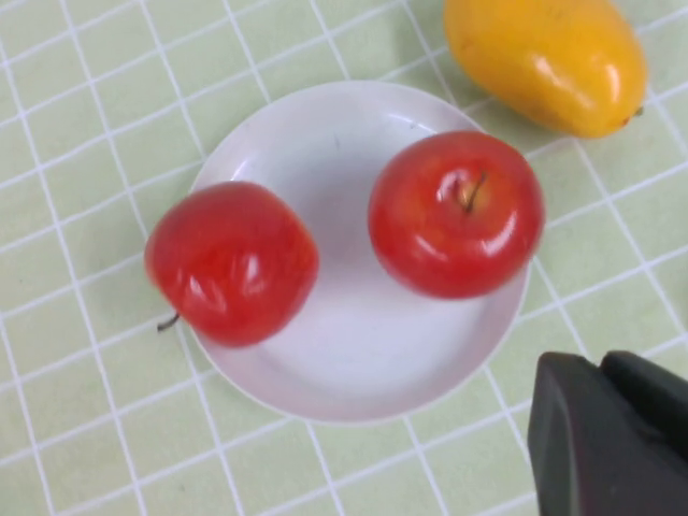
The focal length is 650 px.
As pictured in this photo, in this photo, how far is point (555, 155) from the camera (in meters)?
0.363

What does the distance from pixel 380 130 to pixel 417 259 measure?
118mm

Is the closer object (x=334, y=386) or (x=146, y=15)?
(x=334, y=386)

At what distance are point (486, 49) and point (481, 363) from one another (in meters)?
0.163

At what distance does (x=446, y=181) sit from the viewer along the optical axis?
0.286m

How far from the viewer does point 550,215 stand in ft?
1.162

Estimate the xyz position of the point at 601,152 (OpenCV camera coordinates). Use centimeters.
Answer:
(14.3, -6.3, 35.8)

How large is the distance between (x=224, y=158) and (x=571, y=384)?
309 mm

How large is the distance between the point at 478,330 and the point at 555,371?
0.770ft

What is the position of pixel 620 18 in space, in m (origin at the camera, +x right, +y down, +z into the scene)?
(0.142, -0.125, 0.331)

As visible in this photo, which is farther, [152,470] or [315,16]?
[315,16]

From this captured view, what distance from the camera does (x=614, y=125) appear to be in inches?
12.83

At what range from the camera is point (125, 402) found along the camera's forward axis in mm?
359

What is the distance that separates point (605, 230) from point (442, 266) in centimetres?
11.5

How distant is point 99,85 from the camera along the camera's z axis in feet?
1.374

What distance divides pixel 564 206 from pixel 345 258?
0.122 m

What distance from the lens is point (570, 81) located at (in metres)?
0.324

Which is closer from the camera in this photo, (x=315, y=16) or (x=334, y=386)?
(x=334, y=386)

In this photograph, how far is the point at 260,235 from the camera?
0.291 metres

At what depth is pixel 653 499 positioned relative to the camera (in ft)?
0.224

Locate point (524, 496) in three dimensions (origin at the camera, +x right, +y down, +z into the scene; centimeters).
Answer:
(8.9, 11.1, 31.6)
